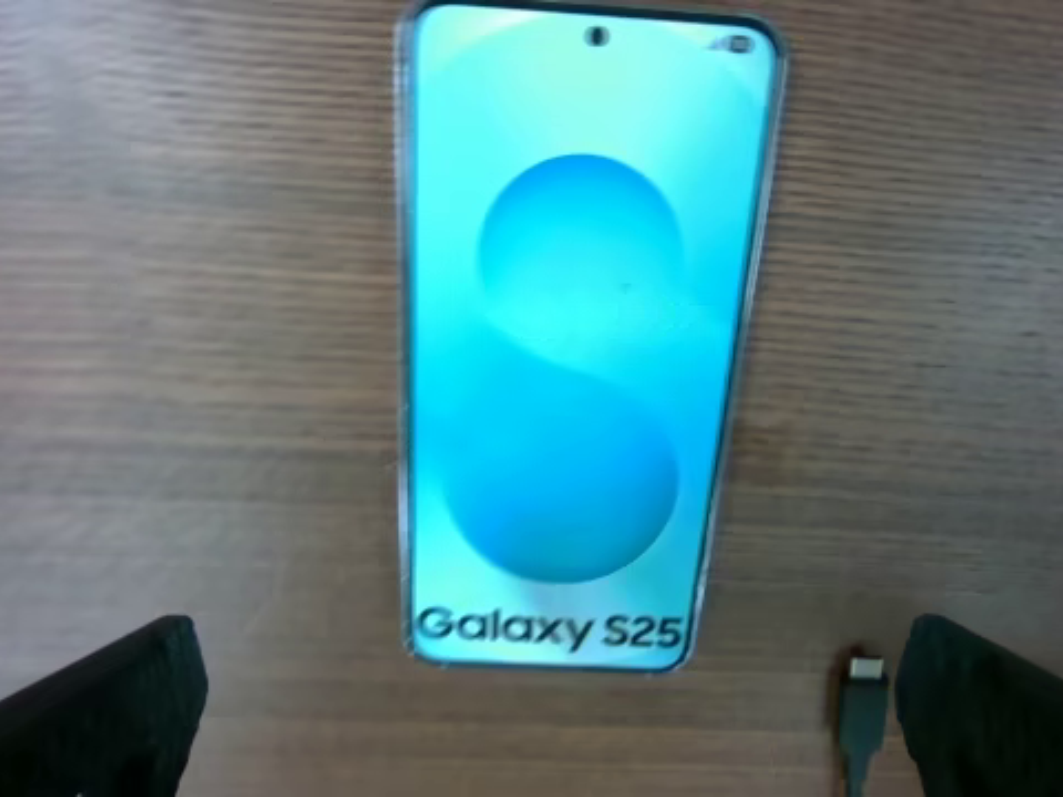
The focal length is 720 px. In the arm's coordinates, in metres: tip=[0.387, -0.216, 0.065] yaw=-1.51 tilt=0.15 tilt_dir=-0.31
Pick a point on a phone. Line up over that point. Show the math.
Phone: pixel (587, 111)
Spot straight below the gripper: (536, 454)
Offset right in the image ≈ 0.010 m
Offset up in the image ≈ 0.073 m
Image right, in the arm's axes = (cos(yaw), sin(yaw)) = (cos(-1.51), sin(-1.51)) = (0.061, -0.998)
Image up, in the arm's axes = (-sin(yaw), cos(yaw)) = (0.998, 0.061)
Move = offset right × image right + offset up × image up = 0.010 × (0.061, -0.998) + 0.073 × (0.998, 0.061) = (0.073, -0.006) m
Target = tip + move = (0.387, -0.216) + (0.073, -0.006) = (0.460, -0.222) m
Length of the move = √(0.073² + (-0.006)²) = 0.073 m
Lined up before the move (within 0.02 m)? 0.073 ≥ 0.02, so no
